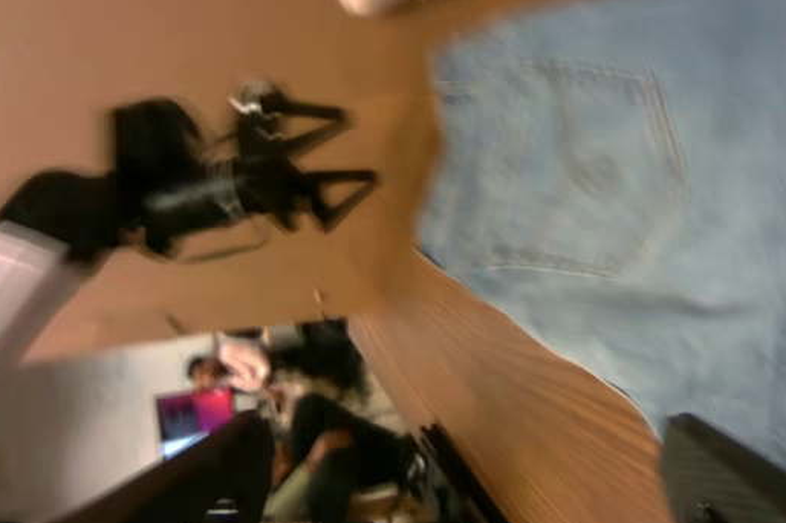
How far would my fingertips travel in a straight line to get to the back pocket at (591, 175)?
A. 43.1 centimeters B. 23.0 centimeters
B
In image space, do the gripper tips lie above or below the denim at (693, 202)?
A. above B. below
B
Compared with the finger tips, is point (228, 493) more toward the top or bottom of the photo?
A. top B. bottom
B
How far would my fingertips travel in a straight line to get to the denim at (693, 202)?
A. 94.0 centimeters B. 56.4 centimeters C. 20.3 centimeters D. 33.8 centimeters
C
